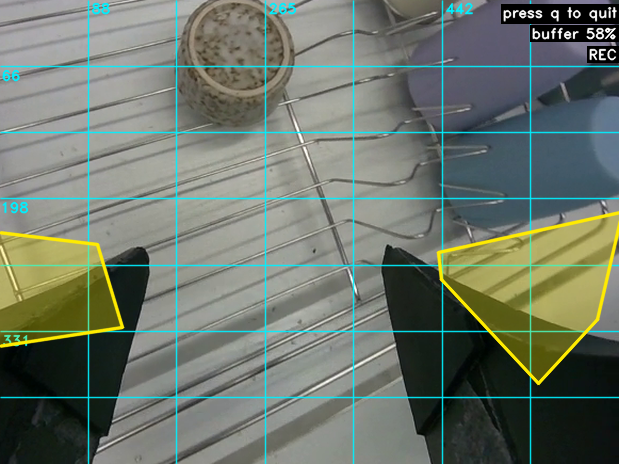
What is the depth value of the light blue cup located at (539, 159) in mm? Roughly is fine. 244 mm
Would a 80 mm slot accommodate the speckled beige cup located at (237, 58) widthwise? yep
